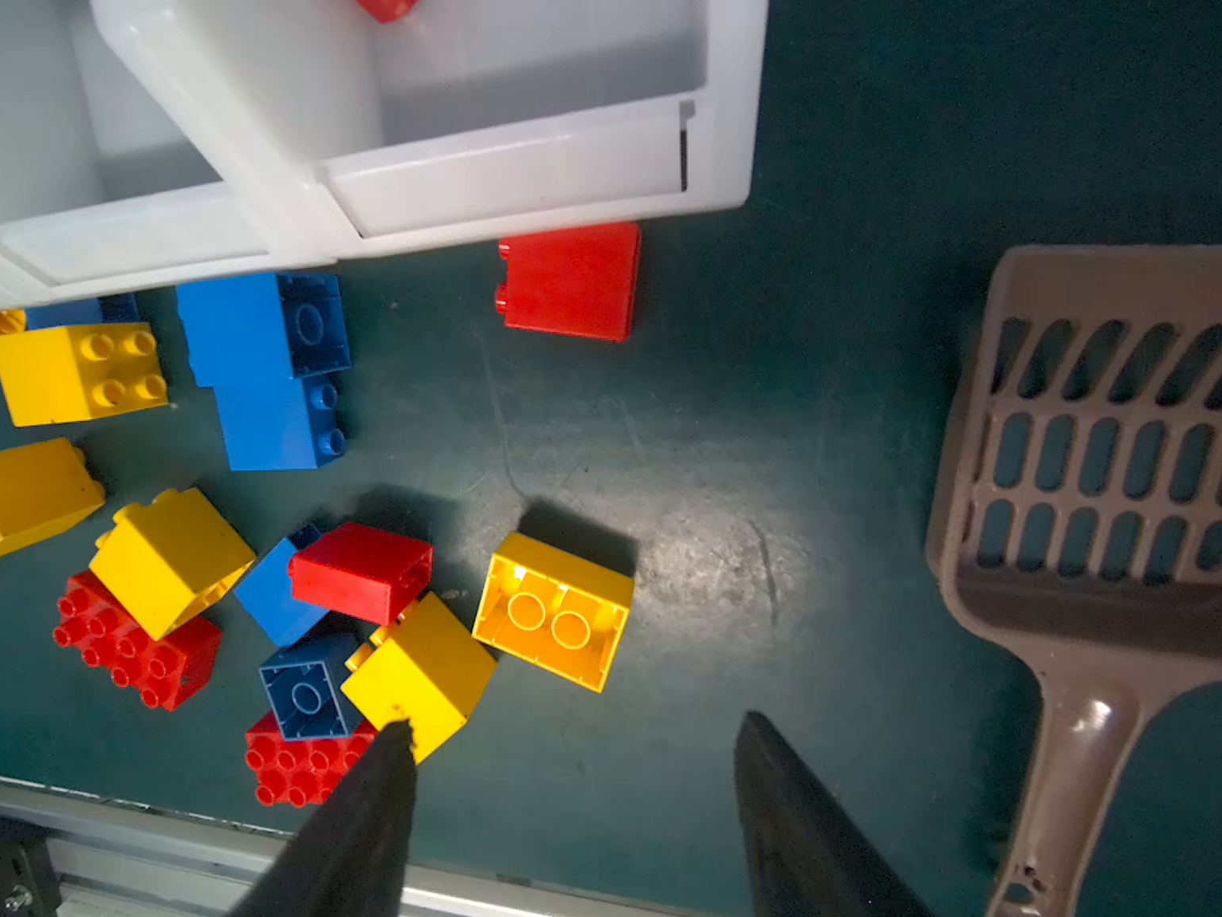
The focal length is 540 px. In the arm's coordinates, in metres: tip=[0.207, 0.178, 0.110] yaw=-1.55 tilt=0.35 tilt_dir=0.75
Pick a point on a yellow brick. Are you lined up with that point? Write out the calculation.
Yellow brick: at (4, 500)
Spot straight below the gripper: (624, 532)
Gap right in the image ≈ -0.241 m
Gap up in the image ≈ 0.005 m
Image right, in the arm's axes = (cos(yaw), sin(yaw)) = (cos(-1.55), sin(-1.55)) = (0.021, -1.000)
Image up, in the arm's axes = (-sin(yaw), cos(yaw)) = (1.000, 0.021)
Move = gap right × image right + gap up × image up = -0.241 × (0.021, -1.000) + 0.005 × (1.000, 0.021) = (0.000, 0.241) m
Target = tip + move = (0.207, 0.178) + (0.000, 0.241) = (0.207, 0.419) m
Length of the move = √(0.000² + 0.241²) = 0.241 m
Lined up (within 0.02 m)? 0.241 ≥ 0.02, so no
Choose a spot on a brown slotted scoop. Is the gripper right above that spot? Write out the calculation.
Brown slotted scoop: at (1125, 540)
Spot straight below the gripper: (624, 532)
Gap right in the image ≈ 0.145 m
Gap up in the image ≈ 0.010 m
Image right, in the arm's axes = (cos(yaw), sin(yaw)) = (cos(-1.55), sin(-1.55)) = (0.021, -1.000)
Image up, in the arm's axes = (-sin(yaw), cos(yaw)) = (1.000, 0.021)
Move = gap right × image right + gap up × image up = 0.145 × (0.021, -1.000) + 0.010 × (1.000, 0.021) = (0.013, -0.145) m
Target = tip + move = (0.207, 0.178) + (0.013, -0.145) = (0.220, 0.033) m
Length of the move = √(0.013² + (-0.145)²) = 0.146 m
Lined up (within 0.02 m)? 0.146 ≥ 0.02, so no
